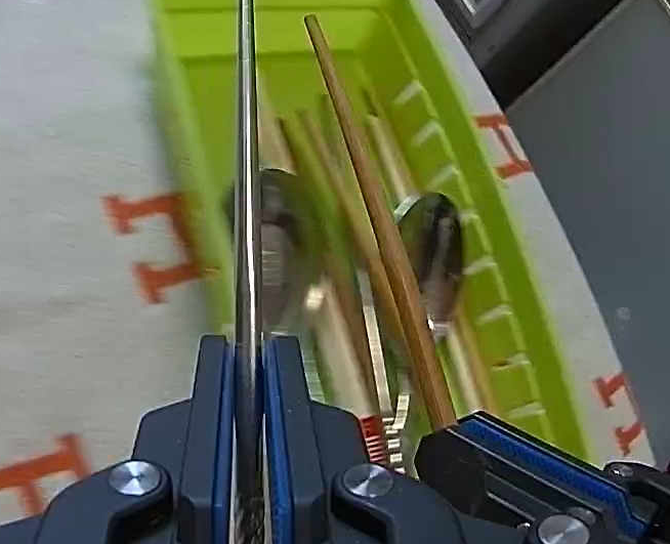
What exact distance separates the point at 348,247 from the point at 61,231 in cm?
10.7

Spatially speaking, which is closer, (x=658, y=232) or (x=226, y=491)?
(x=226, y=491)

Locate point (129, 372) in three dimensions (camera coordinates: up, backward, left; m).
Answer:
(-0.036, -0.208, 0.070)

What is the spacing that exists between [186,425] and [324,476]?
0.91 inches

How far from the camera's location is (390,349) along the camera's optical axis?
0.767ft

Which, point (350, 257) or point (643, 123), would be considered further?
point (643, 123)

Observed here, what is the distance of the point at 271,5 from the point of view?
24.4 cm

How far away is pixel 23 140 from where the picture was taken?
215mm

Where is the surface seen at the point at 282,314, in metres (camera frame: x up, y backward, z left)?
(-0.015, -0.223, 0.018)

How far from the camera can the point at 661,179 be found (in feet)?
1.927

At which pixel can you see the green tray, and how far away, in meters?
(453, 110), 0.252 meters

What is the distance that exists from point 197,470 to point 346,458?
0.074 feet

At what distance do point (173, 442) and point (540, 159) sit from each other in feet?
2.267

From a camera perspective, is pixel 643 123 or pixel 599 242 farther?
pixel 599 242

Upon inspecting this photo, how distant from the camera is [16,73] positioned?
221 millimetres

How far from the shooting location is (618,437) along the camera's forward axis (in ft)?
0.940

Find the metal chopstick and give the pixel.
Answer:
(246,140)

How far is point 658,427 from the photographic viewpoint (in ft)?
2.215

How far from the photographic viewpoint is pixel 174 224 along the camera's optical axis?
0.231 meters
